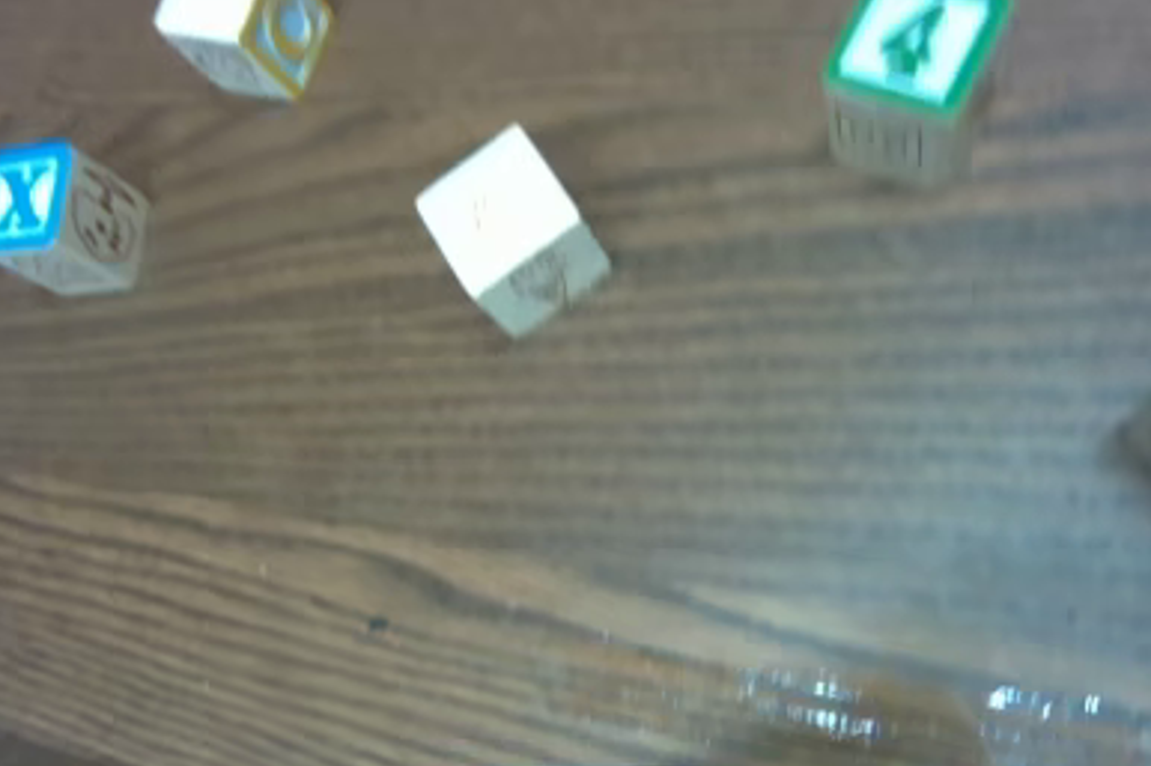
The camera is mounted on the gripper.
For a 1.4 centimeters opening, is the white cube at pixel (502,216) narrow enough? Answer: no
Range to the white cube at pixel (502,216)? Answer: approx. 21.7 centimeters
